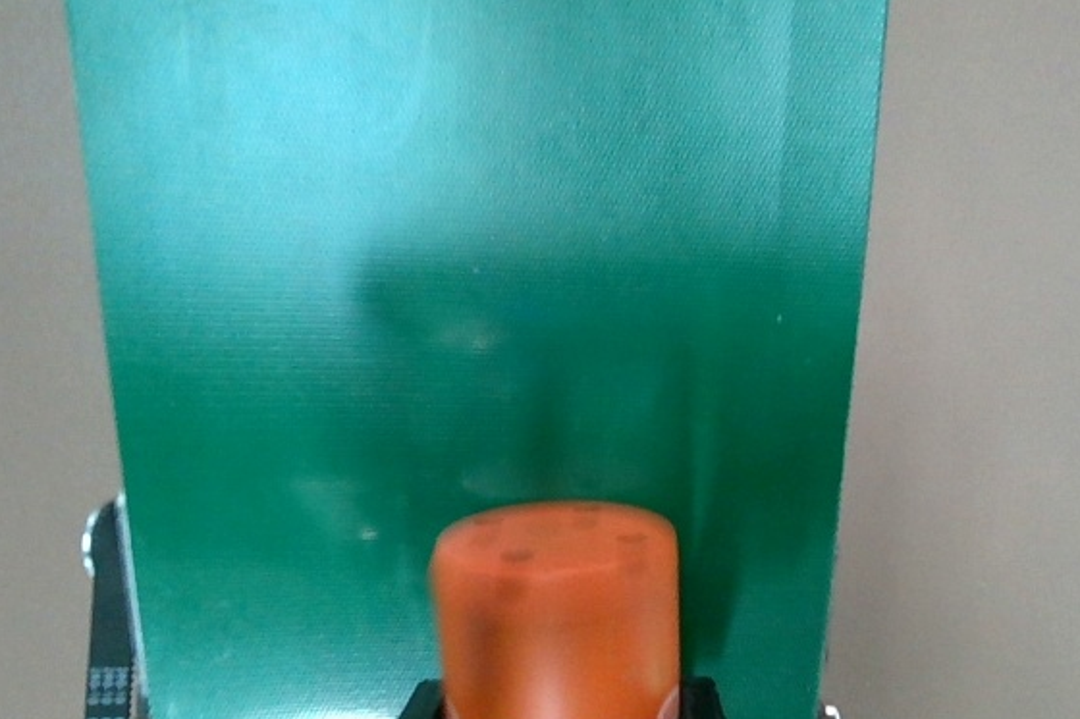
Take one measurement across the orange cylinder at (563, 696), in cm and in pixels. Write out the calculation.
Real size ≈ 4.4 cm
Opposite edges: (444, 700), (679, 694)
Size in pixels = √((679 − 444)² + (700 − 694)²) = 235 px
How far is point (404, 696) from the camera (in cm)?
16.3
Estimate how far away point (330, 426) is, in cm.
15.1
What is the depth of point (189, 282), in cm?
14.2
